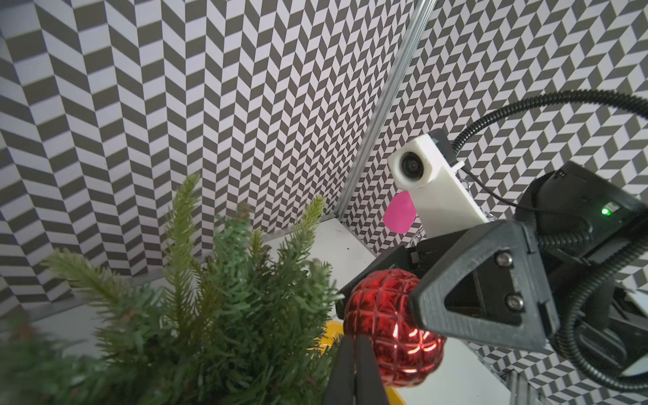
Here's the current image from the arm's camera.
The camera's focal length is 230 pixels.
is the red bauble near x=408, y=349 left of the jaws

no

